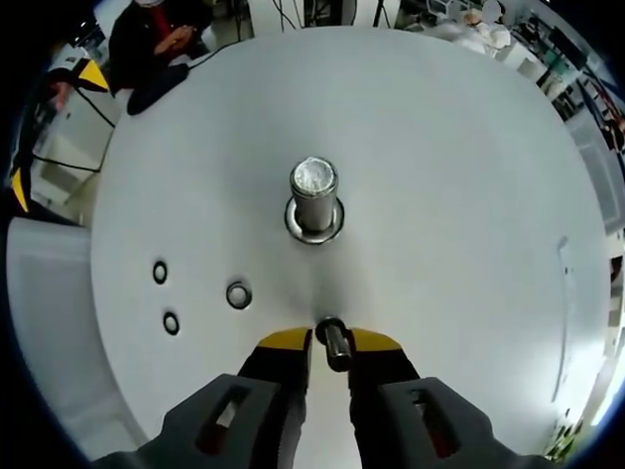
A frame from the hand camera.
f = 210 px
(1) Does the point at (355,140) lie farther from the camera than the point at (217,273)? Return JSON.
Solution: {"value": true}
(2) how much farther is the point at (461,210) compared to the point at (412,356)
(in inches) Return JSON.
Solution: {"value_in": 0.9}
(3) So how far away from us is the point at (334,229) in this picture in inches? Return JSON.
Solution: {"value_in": 4.7}
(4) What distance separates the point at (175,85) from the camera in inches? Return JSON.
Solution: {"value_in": 7.4}
